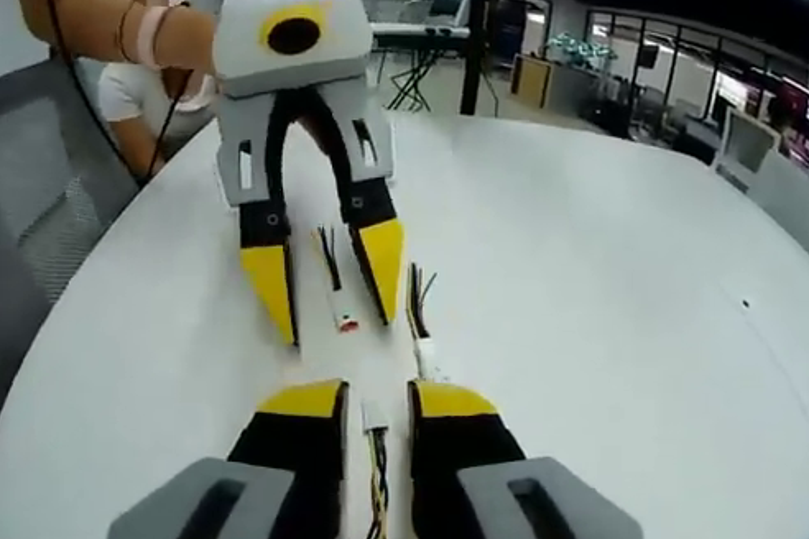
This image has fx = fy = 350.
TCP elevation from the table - 2.9 centimeters
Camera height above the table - 14.4 centimeters
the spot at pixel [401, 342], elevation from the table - 0.0 centimeters
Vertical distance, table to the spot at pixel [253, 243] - 5.0 centimeters
